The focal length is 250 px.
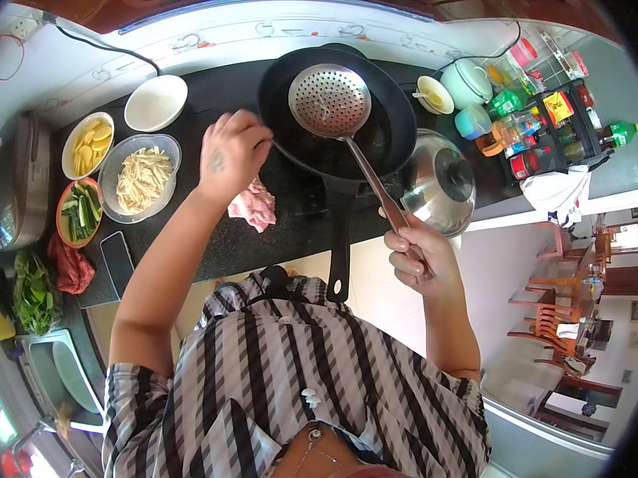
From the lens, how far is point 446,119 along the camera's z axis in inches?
29.32

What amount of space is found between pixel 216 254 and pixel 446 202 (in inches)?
25.22

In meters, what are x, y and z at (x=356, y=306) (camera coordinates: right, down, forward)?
(0.229, 0.402, 1.419)

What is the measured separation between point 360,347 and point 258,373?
0.348 feet

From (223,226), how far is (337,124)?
0.324 meters

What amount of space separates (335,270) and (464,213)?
0.541 metres

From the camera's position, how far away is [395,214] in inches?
12.73

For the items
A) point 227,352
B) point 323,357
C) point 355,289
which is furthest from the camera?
point 355,289

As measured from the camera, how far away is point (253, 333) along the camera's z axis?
8.65 inches

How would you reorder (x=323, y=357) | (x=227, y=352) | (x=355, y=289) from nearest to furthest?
(x=227, y=352) < (x=323, y=357) < (x=355, y=289)

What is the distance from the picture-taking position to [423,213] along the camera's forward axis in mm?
662

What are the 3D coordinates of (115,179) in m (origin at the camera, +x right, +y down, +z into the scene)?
(-0.468, -0.142, 0.408)

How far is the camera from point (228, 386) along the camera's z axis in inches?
6.60

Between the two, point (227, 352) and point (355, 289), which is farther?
point (355, 289)

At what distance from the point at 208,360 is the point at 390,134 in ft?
1.893

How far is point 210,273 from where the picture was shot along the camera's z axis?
0.496 meters

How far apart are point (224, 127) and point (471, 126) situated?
2.597ft

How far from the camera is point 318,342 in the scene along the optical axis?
234 mm

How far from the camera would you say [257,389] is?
17.2cm

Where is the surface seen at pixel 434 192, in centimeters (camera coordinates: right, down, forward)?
(33.3, -13.2, 63.9)

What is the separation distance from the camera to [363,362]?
219mm
